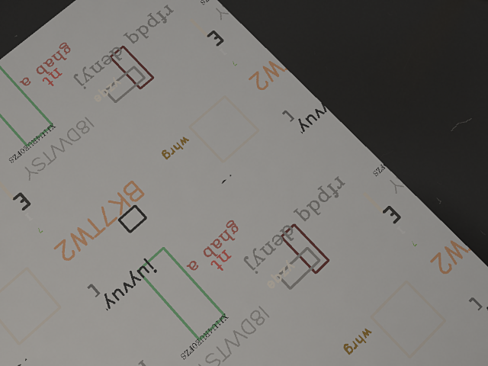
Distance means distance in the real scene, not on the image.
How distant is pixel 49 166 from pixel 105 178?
0.030m

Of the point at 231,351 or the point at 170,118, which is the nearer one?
the point at 231,351

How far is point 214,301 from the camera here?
0.289 meters

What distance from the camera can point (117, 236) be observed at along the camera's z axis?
296 mm

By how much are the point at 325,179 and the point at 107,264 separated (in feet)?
0.393

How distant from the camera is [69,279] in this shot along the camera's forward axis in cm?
29.0

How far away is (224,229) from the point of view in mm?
297

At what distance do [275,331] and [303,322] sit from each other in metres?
0.014

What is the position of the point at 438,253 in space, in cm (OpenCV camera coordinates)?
(10.0, 3.6, 29.6)

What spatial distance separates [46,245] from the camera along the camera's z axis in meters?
0.294

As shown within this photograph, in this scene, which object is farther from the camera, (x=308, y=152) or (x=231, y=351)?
(x=308, y=152)

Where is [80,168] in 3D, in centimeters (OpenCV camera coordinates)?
(-8.6, -0.8, 30.3)

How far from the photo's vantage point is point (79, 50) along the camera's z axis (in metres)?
0.318

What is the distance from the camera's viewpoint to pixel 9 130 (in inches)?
12.10

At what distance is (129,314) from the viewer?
0.942 ft

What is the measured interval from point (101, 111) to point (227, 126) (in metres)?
0.068

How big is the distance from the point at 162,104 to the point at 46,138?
6.3 cm

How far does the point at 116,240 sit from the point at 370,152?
14.1cm

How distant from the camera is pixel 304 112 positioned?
0.312m

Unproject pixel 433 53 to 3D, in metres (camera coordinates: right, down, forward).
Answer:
(0.105, -0.072, 0.321)
